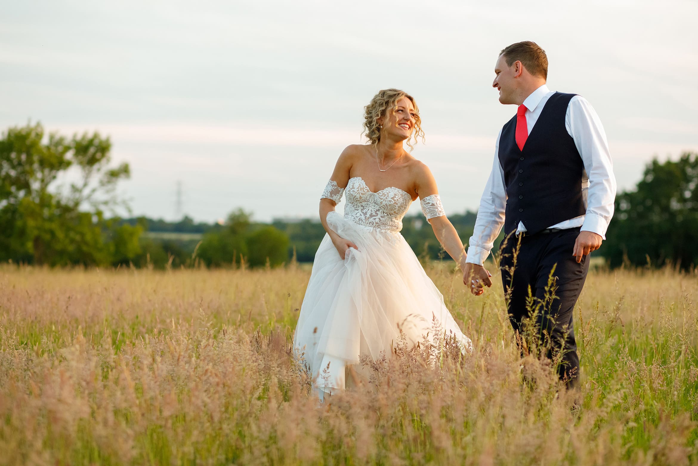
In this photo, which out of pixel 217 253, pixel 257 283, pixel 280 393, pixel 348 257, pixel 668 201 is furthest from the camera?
pixel 217 253

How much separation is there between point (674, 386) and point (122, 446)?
10.8 ft

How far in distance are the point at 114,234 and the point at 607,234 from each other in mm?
32255

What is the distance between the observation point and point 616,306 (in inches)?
137

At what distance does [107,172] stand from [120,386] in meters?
28.5

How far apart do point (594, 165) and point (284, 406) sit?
7.46 feet

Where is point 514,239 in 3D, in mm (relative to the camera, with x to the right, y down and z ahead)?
(1119, 41, 3730)

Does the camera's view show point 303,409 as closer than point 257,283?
Yes

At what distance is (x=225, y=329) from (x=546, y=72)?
2980mm

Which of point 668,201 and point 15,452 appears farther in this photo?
point 668,201

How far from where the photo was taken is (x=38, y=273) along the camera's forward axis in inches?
481

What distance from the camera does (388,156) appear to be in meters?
4.64

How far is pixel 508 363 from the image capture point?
3.10 m

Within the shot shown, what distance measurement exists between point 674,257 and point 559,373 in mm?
37950

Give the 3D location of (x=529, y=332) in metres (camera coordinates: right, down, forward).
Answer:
(1.02, 0.56, 3.11)

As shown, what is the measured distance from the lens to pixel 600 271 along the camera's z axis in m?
11.8

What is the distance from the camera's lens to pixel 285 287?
809 centimetres

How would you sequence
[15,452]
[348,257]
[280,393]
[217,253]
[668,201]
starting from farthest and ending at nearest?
[217,253]
[668,201]
[348,257]
[280,393]
[15,452]

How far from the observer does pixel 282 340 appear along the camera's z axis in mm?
4574

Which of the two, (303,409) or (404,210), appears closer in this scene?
(303,409)

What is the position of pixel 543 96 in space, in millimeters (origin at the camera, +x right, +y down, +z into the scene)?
(1318, -925, 3723)

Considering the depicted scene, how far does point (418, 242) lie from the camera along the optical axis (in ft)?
27.5

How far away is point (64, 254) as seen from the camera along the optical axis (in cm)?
2839
